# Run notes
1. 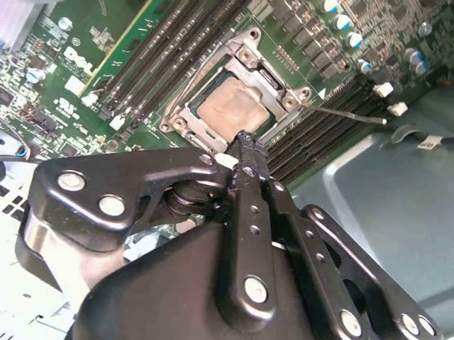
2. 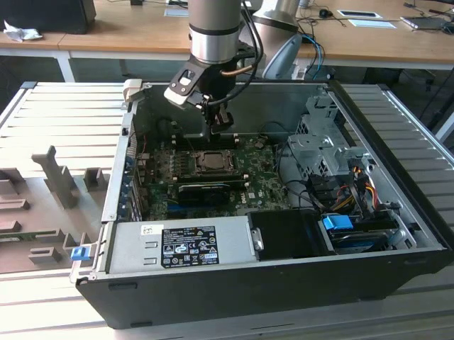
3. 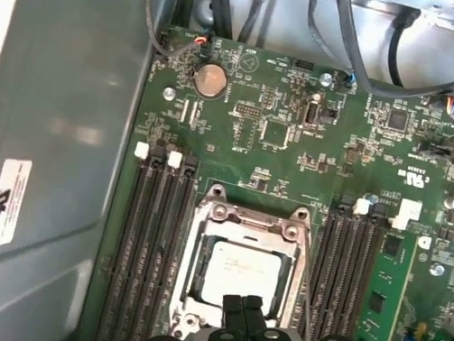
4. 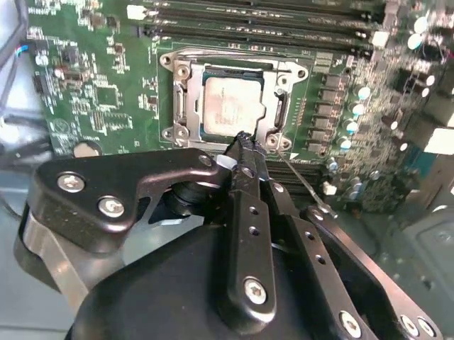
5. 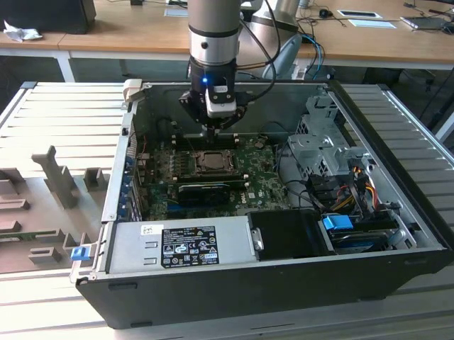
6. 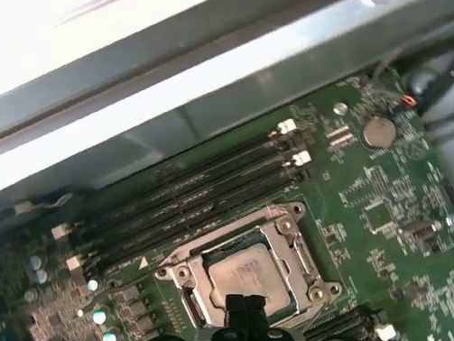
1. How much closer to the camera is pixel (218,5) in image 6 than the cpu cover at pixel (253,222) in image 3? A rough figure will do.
14 centimetres
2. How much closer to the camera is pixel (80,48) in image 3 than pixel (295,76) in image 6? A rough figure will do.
3 centimetres
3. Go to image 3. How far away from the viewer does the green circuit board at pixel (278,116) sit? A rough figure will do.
23 centimetres
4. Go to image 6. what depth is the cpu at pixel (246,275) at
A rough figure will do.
22 centimetres
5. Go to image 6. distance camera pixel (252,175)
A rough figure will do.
22 centimetres
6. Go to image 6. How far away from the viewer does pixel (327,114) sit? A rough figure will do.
23 centimetres
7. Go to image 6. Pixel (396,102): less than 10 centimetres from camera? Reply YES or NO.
NO
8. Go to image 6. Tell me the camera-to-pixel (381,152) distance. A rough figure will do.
23 centimetres
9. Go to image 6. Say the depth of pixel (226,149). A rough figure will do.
23 centimetres
